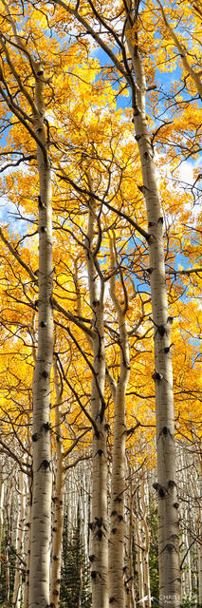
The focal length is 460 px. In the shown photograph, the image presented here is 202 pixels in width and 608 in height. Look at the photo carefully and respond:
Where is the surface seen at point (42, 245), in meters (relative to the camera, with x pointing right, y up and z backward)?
(-0.48, 0.47, -3.73)

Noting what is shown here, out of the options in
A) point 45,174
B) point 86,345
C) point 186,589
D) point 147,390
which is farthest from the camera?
point 186,589

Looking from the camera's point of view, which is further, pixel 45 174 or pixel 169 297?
pixel 169 297

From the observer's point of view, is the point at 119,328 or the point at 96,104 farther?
the point at 96,104

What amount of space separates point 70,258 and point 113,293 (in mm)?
2029

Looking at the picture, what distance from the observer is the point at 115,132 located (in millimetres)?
6828

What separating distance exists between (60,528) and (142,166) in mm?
5396

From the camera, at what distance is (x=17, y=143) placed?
22.0 ft

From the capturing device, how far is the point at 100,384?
4859 millimetres

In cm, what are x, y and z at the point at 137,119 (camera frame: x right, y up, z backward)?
(33, 163, -406)

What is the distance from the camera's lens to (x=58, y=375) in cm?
812

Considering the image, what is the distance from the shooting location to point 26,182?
7.41 meters

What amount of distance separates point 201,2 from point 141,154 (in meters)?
1.93

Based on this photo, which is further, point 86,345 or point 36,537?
point 86,345

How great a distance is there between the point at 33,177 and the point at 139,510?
9.62m

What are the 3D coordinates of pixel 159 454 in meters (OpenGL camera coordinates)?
(0.36, -0.92, -2.83)

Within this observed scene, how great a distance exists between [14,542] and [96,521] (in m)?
25.5

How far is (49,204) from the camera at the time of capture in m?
3.98

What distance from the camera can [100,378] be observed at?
488cm

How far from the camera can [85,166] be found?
18.5 ft

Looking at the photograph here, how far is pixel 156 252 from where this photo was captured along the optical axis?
3.49 metres

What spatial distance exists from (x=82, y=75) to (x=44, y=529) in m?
6.59

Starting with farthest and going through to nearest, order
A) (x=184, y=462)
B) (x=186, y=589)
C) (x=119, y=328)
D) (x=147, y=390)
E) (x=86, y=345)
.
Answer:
(x=184, y=462) → (x=186, y=589) → (x=147, y=390) → (x=86, y=345) → (x=119, y=328)
